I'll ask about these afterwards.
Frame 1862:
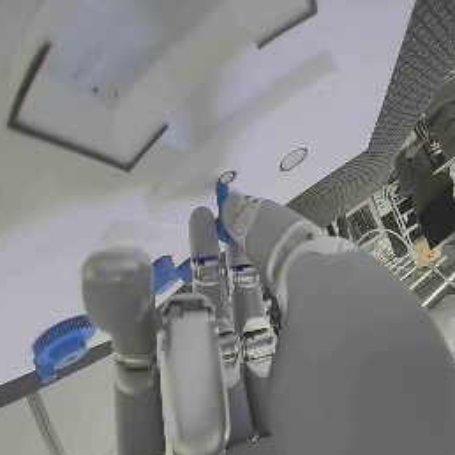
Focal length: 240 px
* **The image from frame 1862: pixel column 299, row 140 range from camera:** 15.0 cm
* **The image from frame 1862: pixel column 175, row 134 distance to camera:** 9.6 cm
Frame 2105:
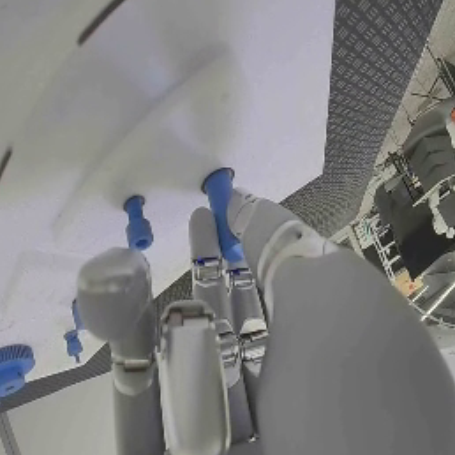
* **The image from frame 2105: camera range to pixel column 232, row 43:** 8.9 cm
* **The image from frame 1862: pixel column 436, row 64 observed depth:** 12.6 cm
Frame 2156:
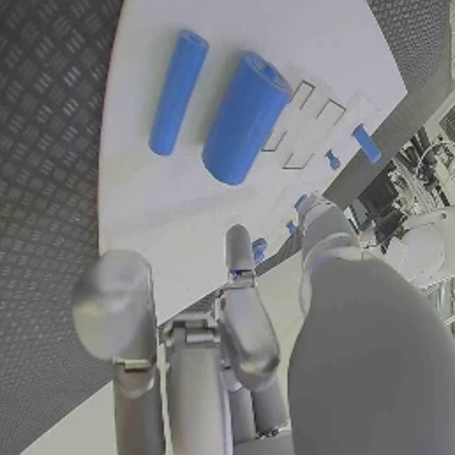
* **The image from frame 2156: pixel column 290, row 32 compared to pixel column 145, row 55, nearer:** pixel column 145, row 55
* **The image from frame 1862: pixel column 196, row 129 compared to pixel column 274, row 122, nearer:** pixel column 196, row 129
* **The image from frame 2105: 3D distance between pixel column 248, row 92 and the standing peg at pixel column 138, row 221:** 7.3 cm
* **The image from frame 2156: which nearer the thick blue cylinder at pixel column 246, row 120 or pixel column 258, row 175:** the thick blue cylinder at pixel column 246, row 120
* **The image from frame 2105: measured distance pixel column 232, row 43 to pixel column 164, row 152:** 5.0 cm
